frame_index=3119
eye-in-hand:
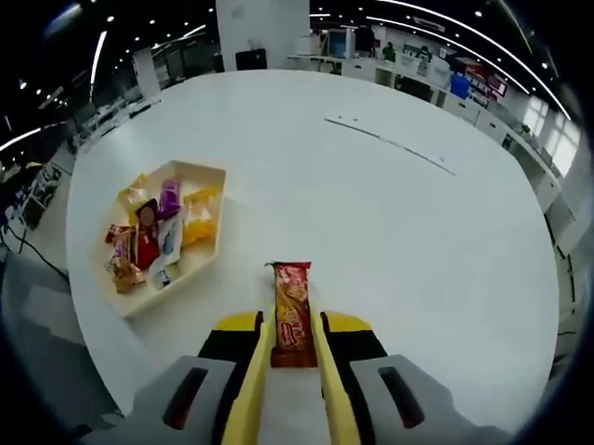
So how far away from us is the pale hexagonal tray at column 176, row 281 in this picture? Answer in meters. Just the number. 0.14
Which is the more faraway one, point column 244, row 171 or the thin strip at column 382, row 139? thin strip at column 382, row 139
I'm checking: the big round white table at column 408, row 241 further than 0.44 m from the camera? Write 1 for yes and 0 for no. 0
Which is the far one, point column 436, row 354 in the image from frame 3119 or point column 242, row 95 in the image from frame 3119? point column 242, row 95 in the image from frame 3119
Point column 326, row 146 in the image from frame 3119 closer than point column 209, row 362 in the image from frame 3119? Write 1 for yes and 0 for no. 0
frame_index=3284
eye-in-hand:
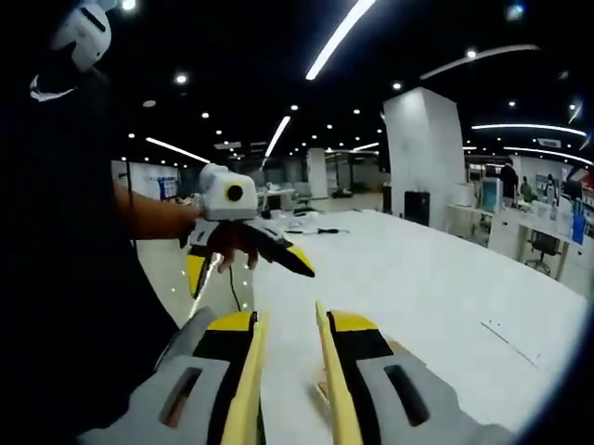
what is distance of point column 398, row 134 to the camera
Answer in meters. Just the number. 2.70
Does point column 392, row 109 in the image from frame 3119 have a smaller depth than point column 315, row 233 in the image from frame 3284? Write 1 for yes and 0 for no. 1
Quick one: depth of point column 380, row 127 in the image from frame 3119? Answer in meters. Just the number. 0.35
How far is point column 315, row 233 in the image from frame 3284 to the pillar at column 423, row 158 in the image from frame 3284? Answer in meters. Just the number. 2.29
